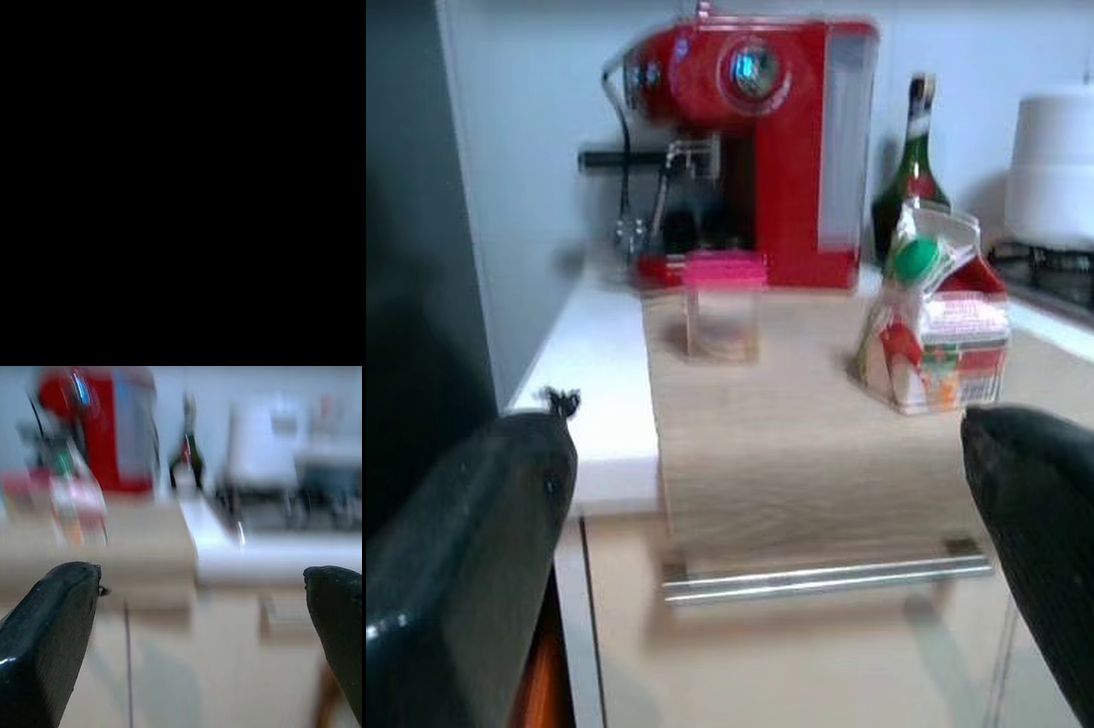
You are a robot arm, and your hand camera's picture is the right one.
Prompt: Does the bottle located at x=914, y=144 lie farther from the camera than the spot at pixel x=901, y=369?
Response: Yes

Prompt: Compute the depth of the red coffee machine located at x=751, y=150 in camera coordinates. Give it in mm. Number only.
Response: 645

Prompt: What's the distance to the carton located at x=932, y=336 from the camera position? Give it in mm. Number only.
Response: 356

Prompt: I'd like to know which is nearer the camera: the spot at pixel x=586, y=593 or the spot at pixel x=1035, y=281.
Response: spot at pixel x=586, y=593

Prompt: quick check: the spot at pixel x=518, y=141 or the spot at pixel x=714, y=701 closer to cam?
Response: spot at pixel x=714, y=701

